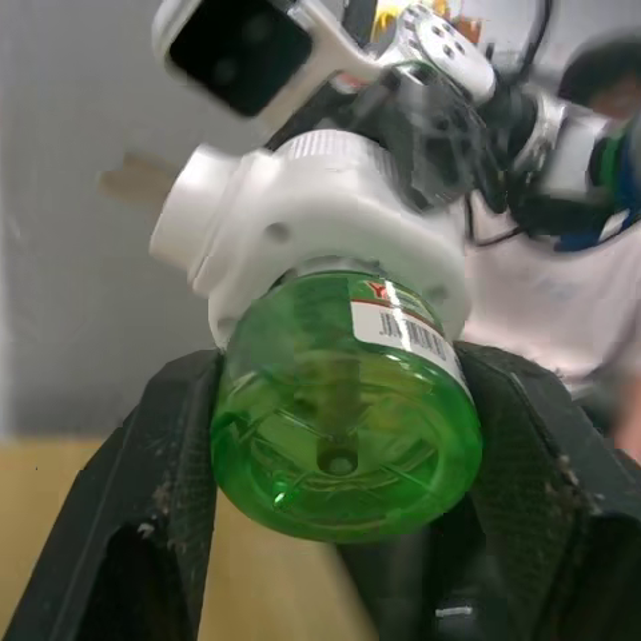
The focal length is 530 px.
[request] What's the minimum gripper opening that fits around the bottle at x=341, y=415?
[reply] 1.5 inches
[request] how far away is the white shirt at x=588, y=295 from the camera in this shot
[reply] 36.8 inches
